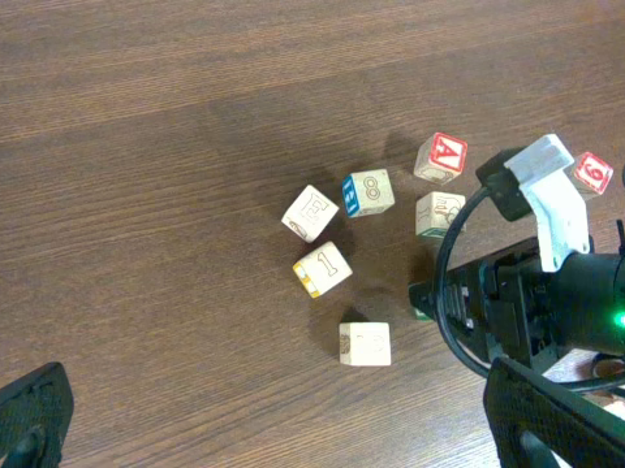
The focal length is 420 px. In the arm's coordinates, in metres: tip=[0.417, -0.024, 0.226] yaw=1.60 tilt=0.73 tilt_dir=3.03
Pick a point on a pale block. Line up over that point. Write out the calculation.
Pale block: at (307, 216)
Spot straight below the gripper: (241, 359)
Gap right in the image ≈ 0.046 m
Gap up in the image ≈ 0.107 m
Image right, in the arm's axes = (cos(yaw), sin(yaw)) = (cos(1.60), sin(1.60)) = (-0.029, 1.000)
Image up, in the arm's axes = (-sin(yaw), cos(yaw)) = (-1.000, -0.029)
Move = gap right × image right + gap up × image up = 0.046 × (-0.029, 1.000) + 0.107 × (-1.000, -0.029) = (-0.108, 0.043) m
Target = tip + move = (0.417, -0.024) + (-0.108, 0.043) = (0.309, 0.019) m
Length of the move = √((-0.108)² + 0.043²) = 0.116 m
Lined up to begin with (within 0.02 m)? 0.116 ≥ 0.02, so no
